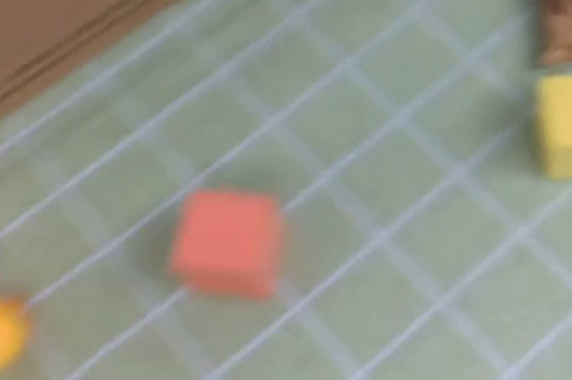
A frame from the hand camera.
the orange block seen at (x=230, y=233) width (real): 0.045m.
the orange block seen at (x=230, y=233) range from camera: 0.396m.
